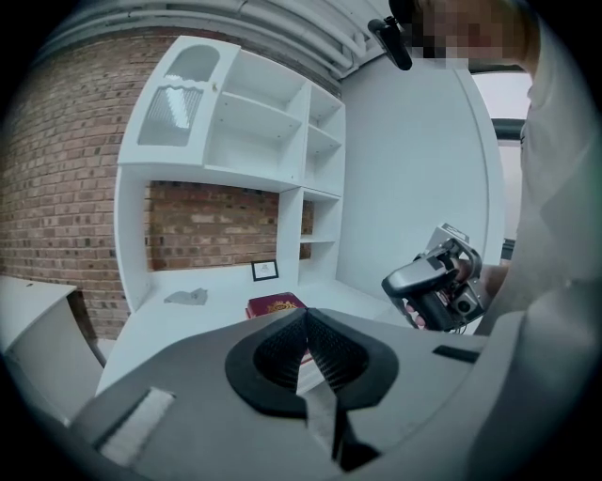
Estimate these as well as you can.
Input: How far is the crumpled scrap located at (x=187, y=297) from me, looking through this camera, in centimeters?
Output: about 45.4 cm
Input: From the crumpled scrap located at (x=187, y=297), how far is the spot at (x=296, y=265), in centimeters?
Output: about 49.5 cm
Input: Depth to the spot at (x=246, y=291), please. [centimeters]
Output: about 62.2 cm
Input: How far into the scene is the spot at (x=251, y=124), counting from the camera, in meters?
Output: about 0.573 m
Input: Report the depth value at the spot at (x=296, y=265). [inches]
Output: about 26.6 in
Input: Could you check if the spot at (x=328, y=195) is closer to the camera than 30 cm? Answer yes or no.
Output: no
